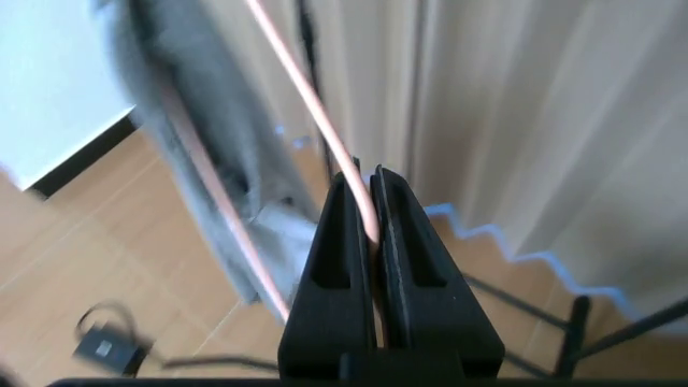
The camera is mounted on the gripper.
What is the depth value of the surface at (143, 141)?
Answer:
Its depth is about 64.6in.
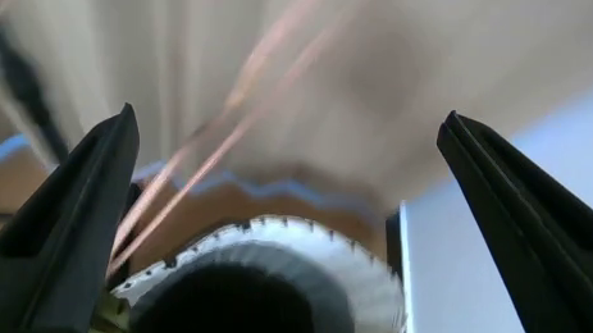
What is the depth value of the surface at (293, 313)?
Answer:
Its depth is about 37.0in.
